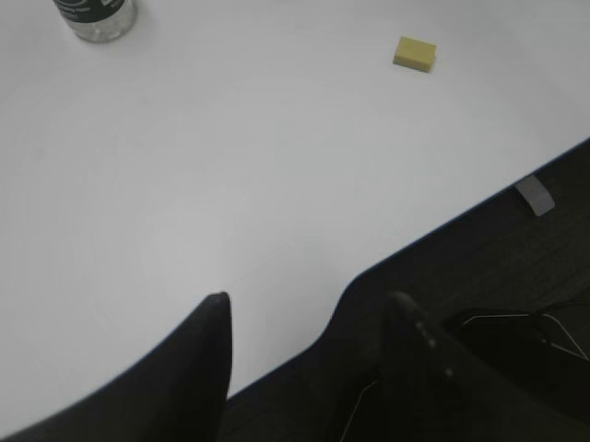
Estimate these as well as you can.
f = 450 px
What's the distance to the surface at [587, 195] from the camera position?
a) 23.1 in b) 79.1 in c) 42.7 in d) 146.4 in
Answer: c) 42.7 in
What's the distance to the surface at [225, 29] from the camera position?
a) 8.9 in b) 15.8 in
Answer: b) 15.8 in
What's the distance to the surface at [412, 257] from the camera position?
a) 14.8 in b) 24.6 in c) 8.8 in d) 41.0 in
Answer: d) 41.0 in
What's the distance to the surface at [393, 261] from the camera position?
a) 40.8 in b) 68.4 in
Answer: a) 40.8 in
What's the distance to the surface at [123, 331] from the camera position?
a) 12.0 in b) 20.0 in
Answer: a) 12.0 in
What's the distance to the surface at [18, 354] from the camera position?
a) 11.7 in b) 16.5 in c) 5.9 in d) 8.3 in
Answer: a) 11.7 in
